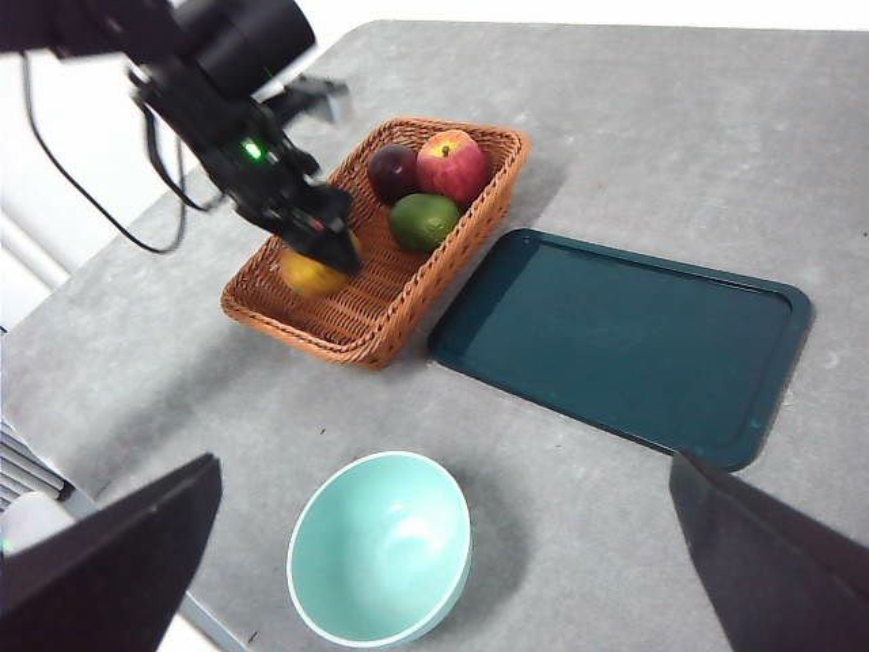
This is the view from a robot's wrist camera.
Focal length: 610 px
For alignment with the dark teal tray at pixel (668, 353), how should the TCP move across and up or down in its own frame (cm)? right: 16.7, then down: 11.5
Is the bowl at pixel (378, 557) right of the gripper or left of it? left
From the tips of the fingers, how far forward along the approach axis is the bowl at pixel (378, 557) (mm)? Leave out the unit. 235
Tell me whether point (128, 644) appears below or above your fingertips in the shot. below
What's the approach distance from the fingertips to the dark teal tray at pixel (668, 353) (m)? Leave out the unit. 0.316
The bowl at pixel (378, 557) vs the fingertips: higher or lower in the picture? lower
